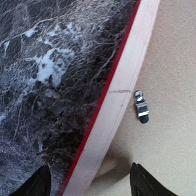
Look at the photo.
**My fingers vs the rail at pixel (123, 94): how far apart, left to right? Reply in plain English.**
Measured sideways from the fingers, the position of the rail at pixel (123, 94) is 2.1 cm to the right.

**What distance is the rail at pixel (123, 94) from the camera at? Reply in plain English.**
The z-distance from the camera to the rail at pixel (123, 94) is 8.7 cm.

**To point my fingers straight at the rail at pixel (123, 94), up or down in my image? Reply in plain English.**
Judging by the wrist camera, the tool tip reaches alignment with the rail at pixel (123, 94) by moving up.

